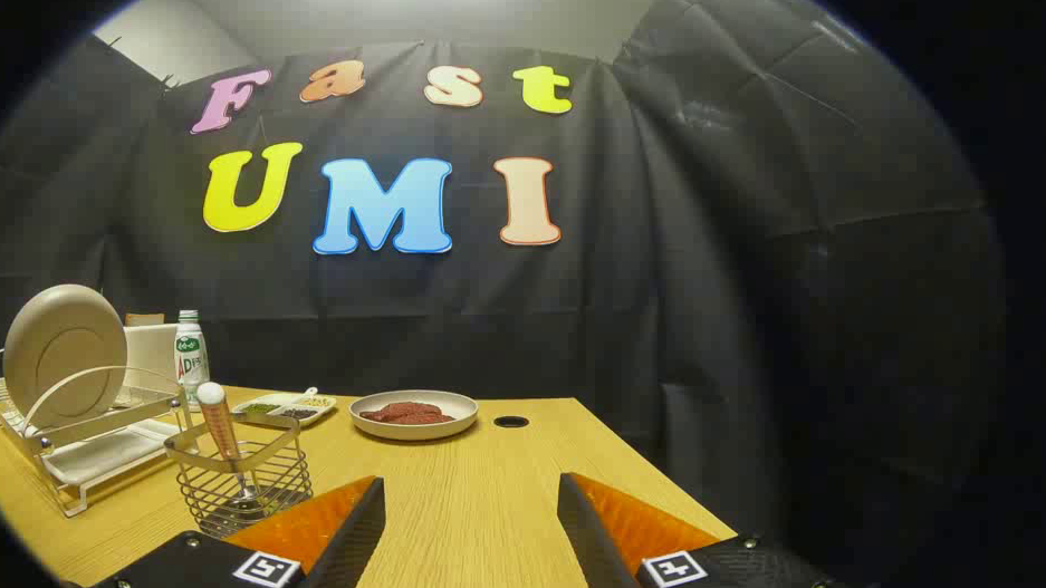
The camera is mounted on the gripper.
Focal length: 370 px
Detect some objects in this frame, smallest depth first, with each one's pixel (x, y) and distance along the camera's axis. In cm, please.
white green bottle: [190, 347], 47.3 cm
white shallow bowl: [463, 410], 59.2 cm
colorful foam letter: [220, 211], 75.6 cm
colorful foam letter: [448, 85], 86.0 cm
colorful foam letter: [414, 198], 86.1 cm
colorful foam letter: [539, 83], 90.0 cm
colorful foam letter: [529, 223], 90.6 cm

